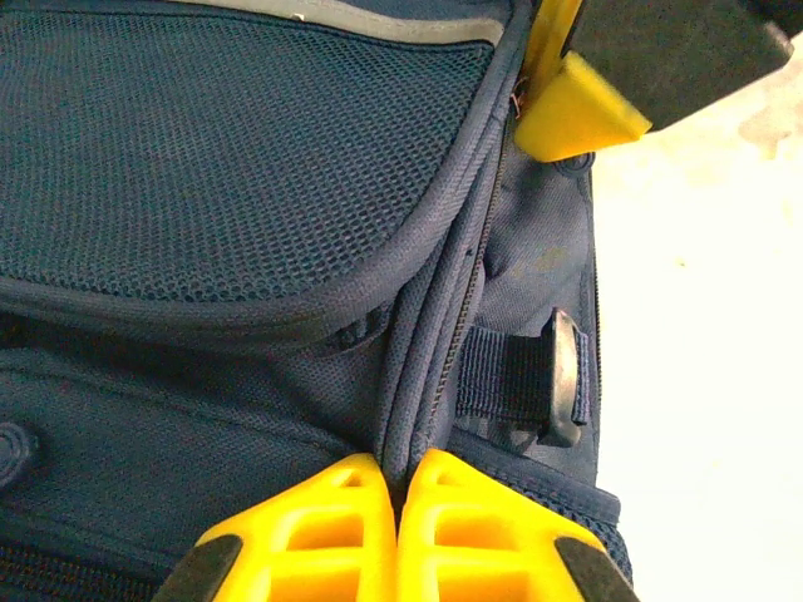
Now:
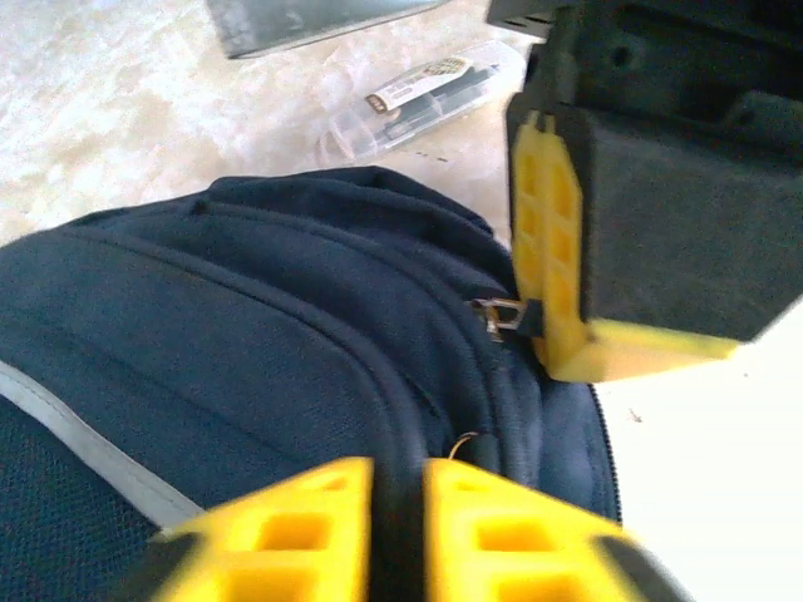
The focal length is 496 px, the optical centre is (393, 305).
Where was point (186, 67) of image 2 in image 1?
out of view
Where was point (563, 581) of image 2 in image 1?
on the gripper
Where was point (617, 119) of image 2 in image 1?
out of view
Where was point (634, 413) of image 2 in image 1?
[681, 258]
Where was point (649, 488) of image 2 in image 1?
[684, 311]
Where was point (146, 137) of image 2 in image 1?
out of view
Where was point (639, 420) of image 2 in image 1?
[684, 264]
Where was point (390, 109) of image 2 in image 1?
out of view
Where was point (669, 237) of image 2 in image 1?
out of view
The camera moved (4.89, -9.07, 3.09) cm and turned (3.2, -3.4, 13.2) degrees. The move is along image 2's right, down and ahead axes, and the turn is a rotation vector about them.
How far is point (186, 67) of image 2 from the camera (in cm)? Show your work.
Match in image 1: out of view, so can't triangulate
Depth: about 38.8 cm
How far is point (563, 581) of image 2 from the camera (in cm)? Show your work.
Match in image 1: it moves with the camera, so can't triangulate
Depth: about 5.9 cm
